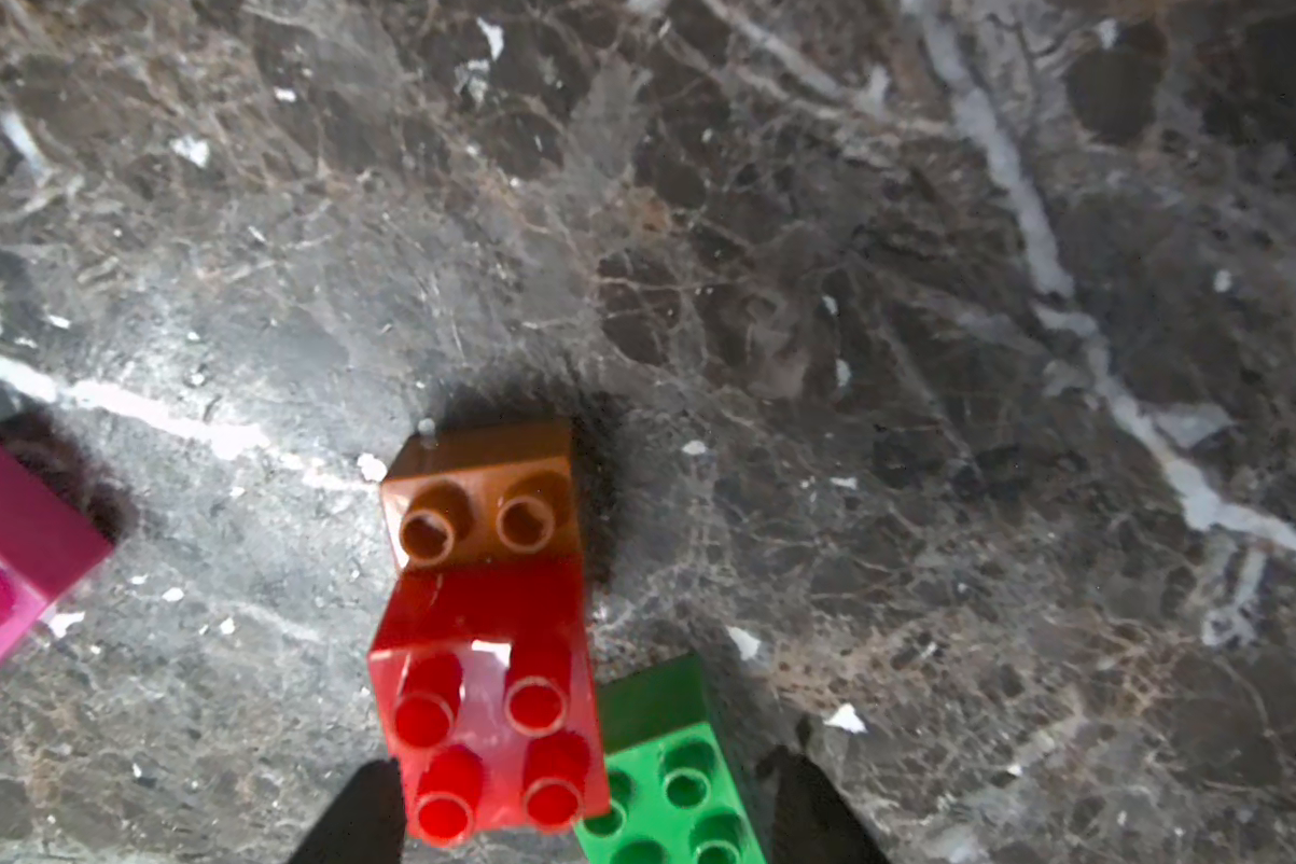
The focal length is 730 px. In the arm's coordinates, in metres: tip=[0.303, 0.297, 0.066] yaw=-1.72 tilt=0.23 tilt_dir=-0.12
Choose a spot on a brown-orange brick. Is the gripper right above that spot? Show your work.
Brown-orange brick: at (483, 491)
Spot straight below the gripper: (581, 735)
Offset right in the picture: about -0.016 m
Offset up in the picture: about 0.028 m
Picture right, in the arm's axes = (cos(yaw), sin(yaw)) = (cos(-1.72), sin(-1.72)) = (-0.149, -0.989)
Picture up, in the arm's axes = (-sin(yaw), cos(yaw)) = (0.989, -0.149)
Move = offset right * picture right + offset up * picture up = -0.016 * (-0.149, -0.989) + 0.028 * (0.989, -0.149) = (0.030, 0.012) m
Target = tip + move = (0.303, 0.297) + (0.030, 0.012) = (0.333, 0.309) m
Distance to move = sqrt(0.030^2 + 0.012^2) = 0.032 m
Lined up (within 0.02 m)? 0.032 >= 0.02, so no
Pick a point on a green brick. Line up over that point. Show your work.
Green brick: at (681, 848)
Spot straight below the gripper: (581, 735)
Offset right in the picture: about 0.019 m
Offset up in the picture: about -0.040 m
Picture right, in the arm's axes = (cos(yaw), sin(yaw)) = (cos(-1.72), sin(-1.72)) = (-0.149, -0.989)
Picture up, in the arm's axes = (-sin(yaw), cos(yaw)) = (0.989, -0.149)
Move = offset right * picture right + offset up * picture up = 0.019 * (-0.149, -0.989) + (-0.040) * (0.989, -0.149) = (-0.042, -0.013) m
Target = tip + move = (0.303, 0.297) + (-0.042, -0.013) = (0.261, 0.284) m
Distance to move = sqrt((-0.042)^2 + (-0.013)^2) = 0.044 m
Lined up to begin with (within 0.02 m)? 0.044 >= 0.02, so no
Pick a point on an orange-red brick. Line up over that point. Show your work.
Orange-red brick: at (486, 694)
Spot straight below the gripper: (581, 735)
Offset right in the picture: about -0.014 m
Offset up in the picture: about 0.005 m
Picture right, in the arm's axes = (cos(yaw), sin(yaw)) = (cos(-1.72), sin(-1.72)) = (-0.149, -0.989)
Picture up, in the arm's axes = (-sin(yaw), cos(yaw)) = (0.989, -0.149)
Move = offset right * picture right + offset up * picture up = -0.014 * (-0.149, -0.989) + 0.005 * (0.989, -0.149) = (0.007, 0.013) m
Target = tip + move = (0.303, 0.297) + (0.007, 0.013) = (0.310, 0.310) m
Distance to move = sqrt(0.007^2 + 0.013^2) = 0.015 m
Lined up to begin with (within 0.02 m)? 0.015 < 0.02, so yes
